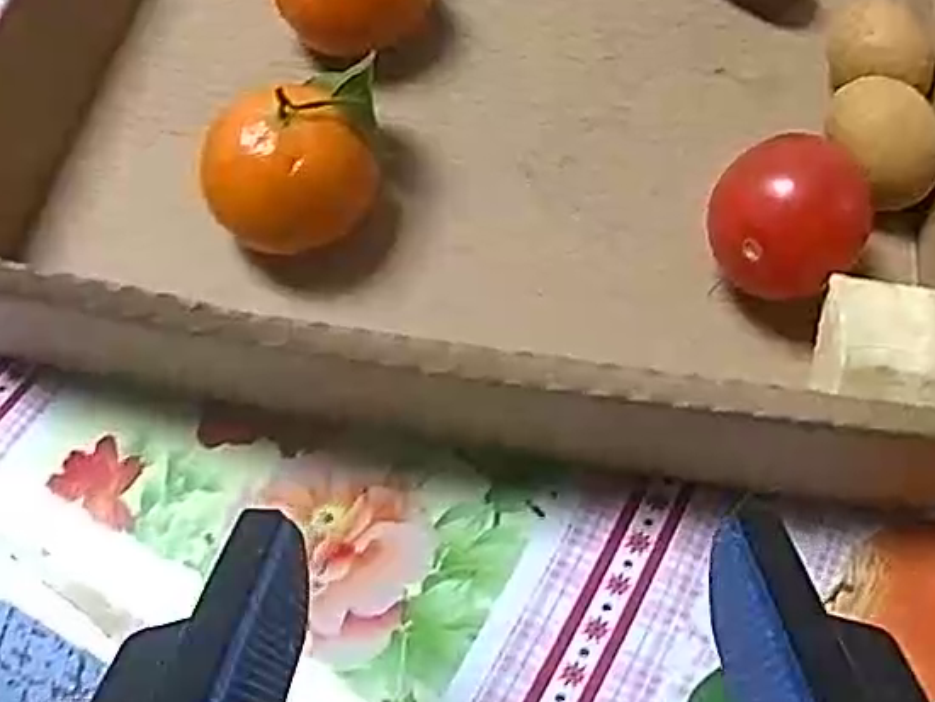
Along the viewing direction, how far away is the large red tomato seen at (789, 211)? (Unit: millimetres)
The range from the camera to the large red tomato seen at (789, 211) is 186 millimetres.

how wide would u say the large red tomato seen at (789, 211) is
(Unit: millimetres)
In reality, the large red tomato seen at (789, 211) is 32 millimetres wide.

Can you estimate how far the large red tomato seen at (789, 211) is from the cardboard tray seen at (534, 294)? (Unit: millimetres)
The distance from the cardboard tray seen at (534, 294) to the large red tomato seen at (789, 211) is 52 millimetres.

